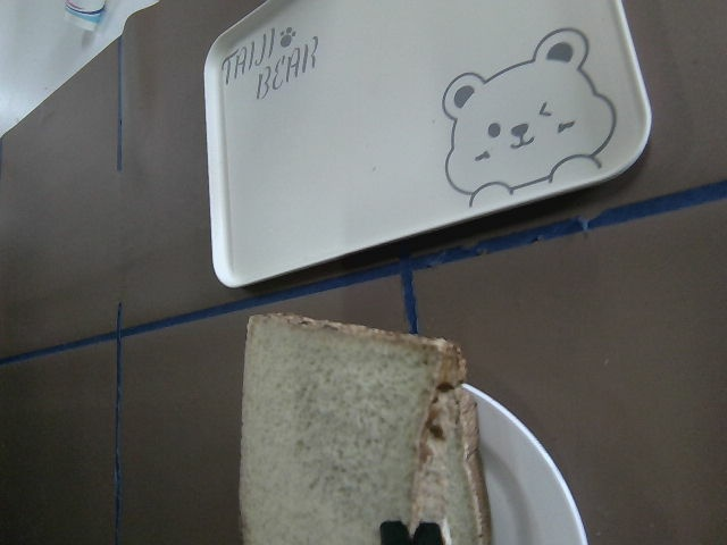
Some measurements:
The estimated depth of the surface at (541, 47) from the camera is 0.340 m.
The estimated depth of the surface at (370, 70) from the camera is 0.425 m.
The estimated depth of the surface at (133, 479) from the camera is 0.557 m.
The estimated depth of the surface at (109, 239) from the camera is 0.645 m.
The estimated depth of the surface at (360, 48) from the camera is 0.434 m.
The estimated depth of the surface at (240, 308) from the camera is 0.488 m.
